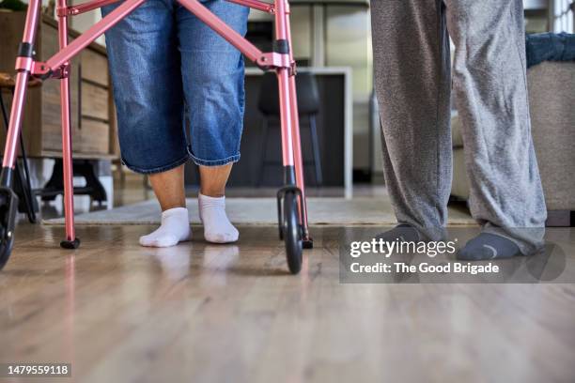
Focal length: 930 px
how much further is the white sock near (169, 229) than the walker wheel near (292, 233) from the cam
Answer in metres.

0.6 m

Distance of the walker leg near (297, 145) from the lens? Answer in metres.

2.3 m

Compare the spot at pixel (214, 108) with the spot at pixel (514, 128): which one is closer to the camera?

The spot at pixel (514, 128)

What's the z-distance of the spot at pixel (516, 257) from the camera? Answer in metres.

2.2 m

